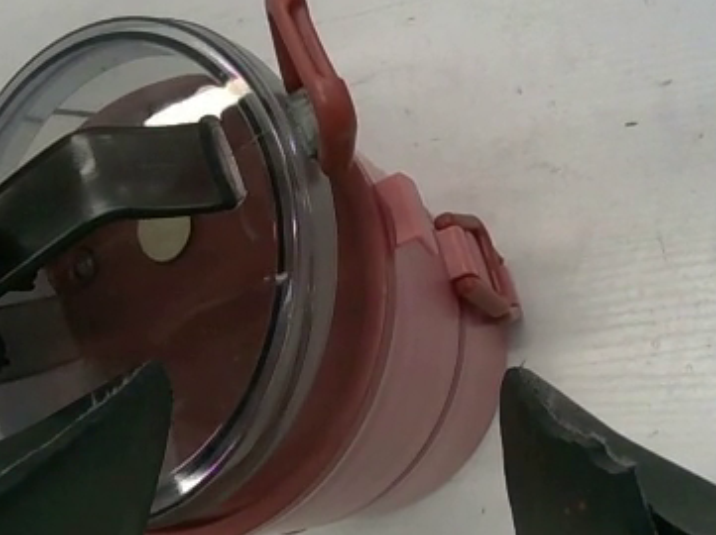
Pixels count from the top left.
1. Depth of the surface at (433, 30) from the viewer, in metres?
The surface at (433, 30) sits about 0.375 metres away.
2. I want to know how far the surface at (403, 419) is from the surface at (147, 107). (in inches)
Best guess: 4.8 inches.
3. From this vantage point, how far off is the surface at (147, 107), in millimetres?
Depth: 236 millimetres.
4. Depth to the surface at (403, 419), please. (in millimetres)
It's roughly 236 millimetres from the lens.
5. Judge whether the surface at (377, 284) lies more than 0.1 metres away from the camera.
Yes
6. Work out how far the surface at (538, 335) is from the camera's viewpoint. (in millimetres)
I'd say 324 millimetres.
